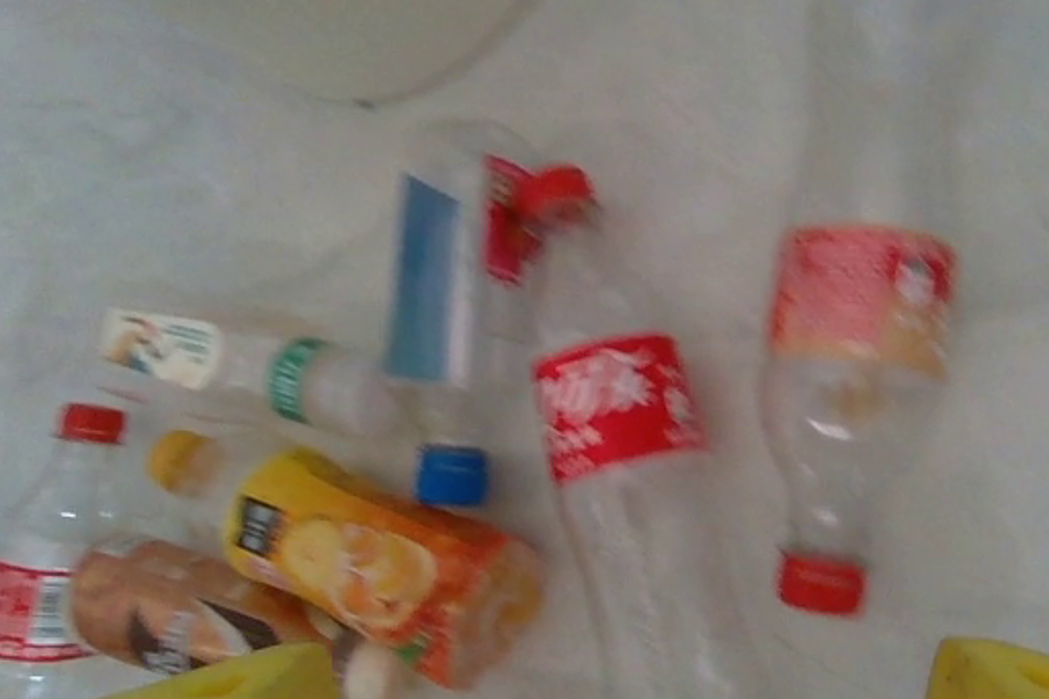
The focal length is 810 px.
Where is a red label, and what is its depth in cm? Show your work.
Pixel: (615, 396)
Edges: (545, 420), (686, 385)
Apparent size = sqrt((686 - 545)**2 + (420 - 385)**2) = 145 px
True size ~ 5.3 cm
Distance from the camera = focal length * true size / apparent size = 810 * 5.3 / 145 = 29.6 cm
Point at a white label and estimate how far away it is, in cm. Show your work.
Pixel: (169, 347)
Edges: (153, 375), (168, 316)
Apparent size = sqrt((168 - 153)**2 + (375 - 316)**2) = 61 px
True size ~ 2.9 cm
Distance from the camera = focal length * true size / apparent size = 810 * 2.9 / 61 = 38.5 cm
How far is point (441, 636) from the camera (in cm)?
29.8
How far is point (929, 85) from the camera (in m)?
0.286
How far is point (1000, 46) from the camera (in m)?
0.309
